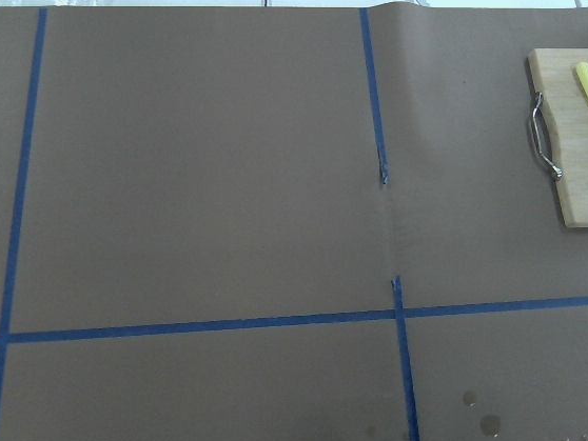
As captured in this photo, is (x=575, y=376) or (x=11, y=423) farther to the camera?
(x=575, y=376)

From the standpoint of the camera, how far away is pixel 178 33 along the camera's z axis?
0.604 metres

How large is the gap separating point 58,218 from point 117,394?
19.3 centimetres

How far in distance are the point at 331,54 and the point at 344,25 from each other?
0.047 meters

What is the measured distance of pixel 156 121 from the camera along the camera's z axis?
0.566 m

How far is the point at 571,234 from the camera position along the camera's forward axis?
0.561 m

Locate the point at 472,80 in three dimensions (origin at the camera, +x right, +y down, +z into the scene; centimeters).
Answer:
(22.6, -17.8, 61.5)

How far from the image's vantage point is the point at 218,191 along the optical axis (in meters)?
0.547

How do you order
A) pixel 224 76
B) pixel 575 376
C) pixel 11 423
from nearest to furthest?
pixel 11 423, pixel 575 376, pixel 224 76

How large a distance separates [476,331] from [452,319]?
28 millimetres

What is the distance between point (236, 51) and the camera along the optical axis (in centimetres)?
60.2

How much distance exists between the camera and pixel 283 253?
20.90 inches

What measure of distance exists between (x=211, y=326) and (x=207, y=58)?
32.0 centimetres

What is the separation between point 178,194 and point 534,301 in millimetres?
410

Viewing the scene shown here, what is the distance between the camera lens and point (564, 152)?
1.883 ft

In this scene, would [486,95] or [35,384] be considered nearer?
[35,384]

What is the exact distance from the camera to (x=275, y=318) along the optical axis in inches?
20.06

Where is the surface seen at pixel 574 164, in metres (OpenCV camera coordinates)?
(0.332, -0.066, 0.570)

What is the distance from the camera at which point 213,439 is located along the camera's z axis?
0.471 metres

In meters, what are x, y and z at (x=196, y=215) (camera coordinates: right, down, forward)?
(-0.106, -0.006, 0.536)

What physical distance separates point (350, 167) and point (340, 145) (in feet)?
0.098

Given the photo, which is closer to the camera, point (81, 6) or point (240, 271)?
point (240, 271)

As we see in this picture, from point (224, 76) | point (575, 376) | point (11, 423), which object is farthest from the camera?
point (224, 76)
